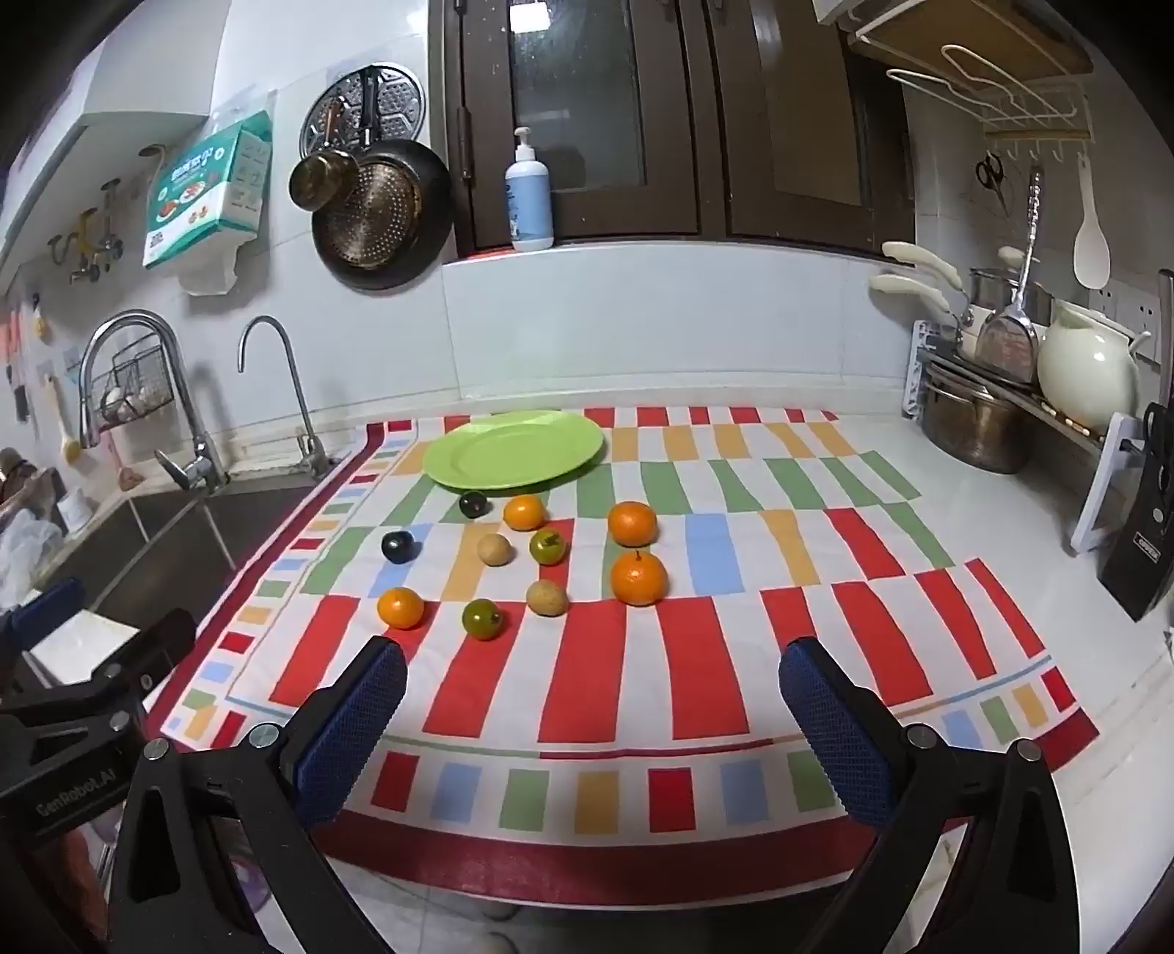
With respect to the picture, does the green plate at <519, 448> head down or up to reach the green fruit at <483, 621>?
down
Looking through the camera, how would the green fruit at <483, 621> have to move, left/right, up/down and forward/back, to end up at the small orange fruit at <637, 574>? Report lengths in centimetres. Count right and up and forward as positive.
(10.4, 3.0, 1.7)
With the camera as the reference point, is the small orange fruit at <637, 574> closer or farther than the green plate at <519, 448>?
closer
Looking at the gripper camera image, is the small orange fruit at <637, 574> wider than 2 cm?
Yes
